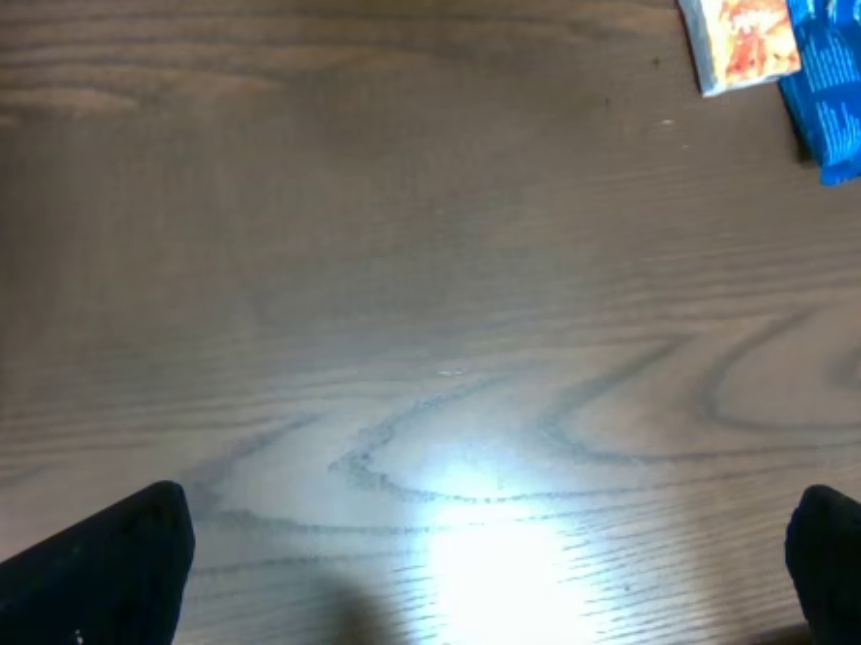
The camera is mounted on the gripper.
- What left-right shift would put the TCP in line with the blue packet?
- 8.0 inches to the right
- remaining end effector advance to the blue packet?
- 12.2 inches
